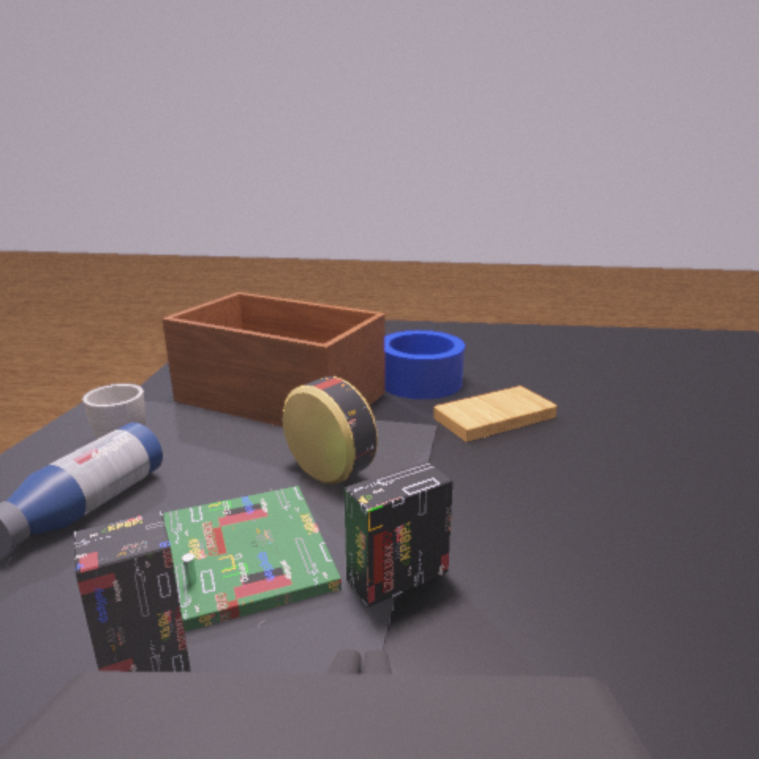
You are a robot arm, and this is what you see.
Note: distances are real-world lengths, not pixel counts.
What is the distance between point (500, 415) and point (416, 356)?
0.12 m
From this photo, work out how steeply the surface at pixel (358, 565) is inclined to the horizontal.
90 deg
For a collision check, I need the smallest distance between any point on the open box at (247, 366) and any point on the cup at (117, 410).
0.07 m
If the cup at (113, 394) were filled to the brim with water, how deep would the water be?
0.04 m
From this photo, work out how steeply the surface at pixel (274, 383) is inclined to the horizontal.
90 deg
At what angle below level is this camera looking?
22 deg
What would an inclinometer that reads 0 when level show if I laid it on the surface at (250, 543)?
0 deg
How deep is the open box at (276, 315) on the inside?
0.09 m
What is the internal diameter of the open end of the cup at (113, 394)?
0.04 m
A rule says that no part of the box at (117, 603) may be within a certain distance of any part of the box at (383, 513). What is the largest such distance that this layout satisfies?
0.10 m
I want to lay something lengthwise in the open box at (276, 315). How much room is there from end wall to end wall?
0.18 m
